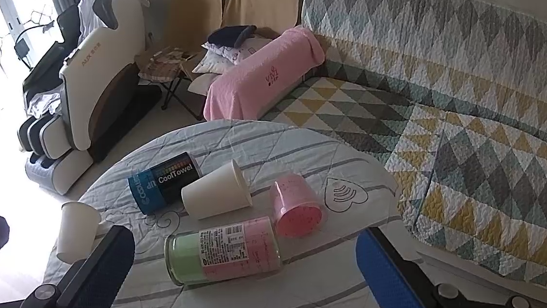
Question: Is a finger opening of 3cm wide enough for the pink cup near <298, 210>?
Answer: no

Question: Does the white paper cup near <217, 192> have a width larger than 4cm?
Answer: yes

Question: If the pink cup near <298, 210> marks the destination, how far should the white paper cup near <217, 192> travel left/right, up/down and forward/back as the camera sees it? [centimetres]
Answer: right: 10.0cm, then down: 1.4cm, then back: 5.5cm

